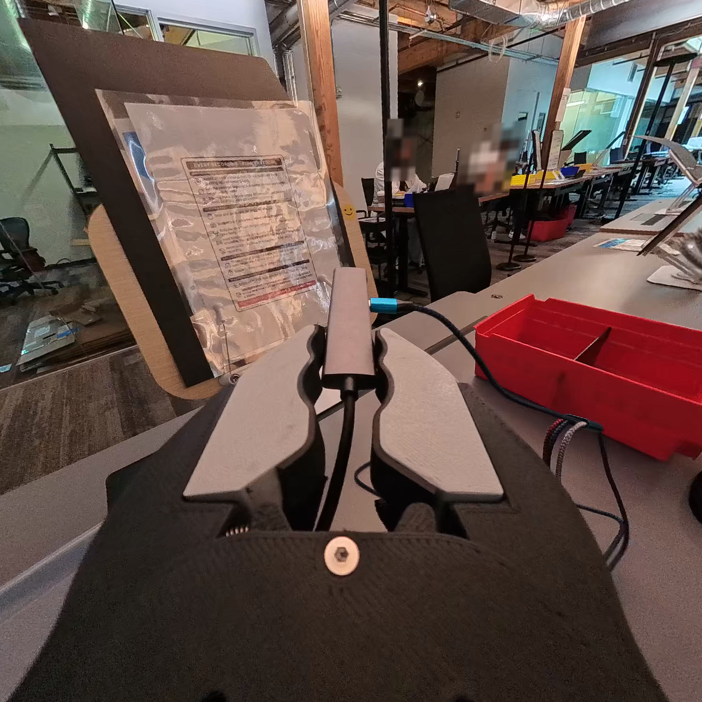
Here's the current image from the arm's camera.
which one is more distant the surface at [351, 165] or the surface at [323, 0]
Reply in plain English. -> Given the surface at [351, 165] and the surface at [323, 0], the farther one from the lens is the surface at [351, 165].
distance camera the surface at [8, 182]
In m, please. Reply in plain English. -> The distance between the camera and the surface at [8, 182] comes out to 4.52 meters.
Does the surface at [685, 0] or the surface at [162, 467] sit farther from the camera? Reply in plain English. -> From the camera's viewpoint, the farther of the surface at [685, 0] and the surface at [162, 467] is the surface at [685, 0].
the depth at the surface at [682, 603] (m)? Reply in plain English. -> Seen from the camera, the surface at [682, 603] lies at a depth of 0.26 meters.
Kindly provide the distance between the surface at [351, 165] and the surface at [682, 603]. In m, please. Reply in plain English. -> The straight-line distance between the surface at [351, 165] and the surface at [682, 603] is 5.75 meters.
